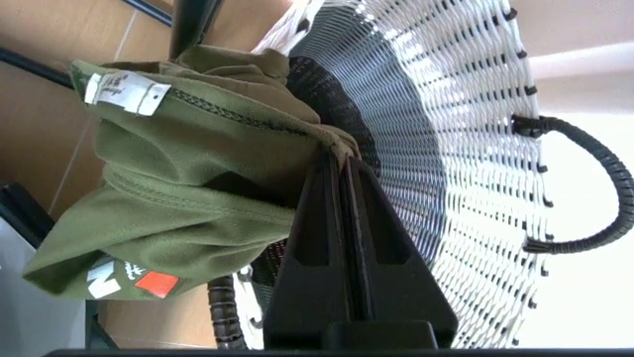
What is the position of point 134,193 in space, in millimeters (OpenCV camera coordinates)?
(-79, 7, 138)

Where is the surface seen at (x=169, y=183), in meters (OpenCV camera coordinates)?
(-0.060, 0.002, 0.132)

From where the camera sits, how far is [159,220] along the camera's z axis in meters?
0.136

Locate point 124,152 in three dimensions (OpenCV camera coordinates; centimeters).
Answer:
(-7.9, -1.1, 13.1)

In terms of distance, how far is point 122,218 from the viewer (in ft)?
0.458

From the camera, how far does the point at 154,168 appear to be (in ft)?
0.425

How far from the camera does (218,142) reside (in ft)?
0.428

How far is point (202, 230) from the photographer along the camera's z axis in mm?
141

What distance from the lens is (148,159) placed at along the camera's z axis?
0.130m

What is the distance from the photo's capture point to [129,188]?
13.8cm

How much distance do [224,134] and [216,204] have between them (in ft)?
0.097

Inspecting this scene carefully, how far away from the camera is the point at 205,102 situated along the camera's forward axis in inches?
5.02

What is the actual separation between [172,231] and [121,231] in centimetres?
2.2

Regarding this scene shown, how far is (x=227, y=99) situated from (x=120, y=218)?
0.236 ft

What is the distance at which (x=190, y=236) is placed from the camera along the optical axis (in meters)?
0.140
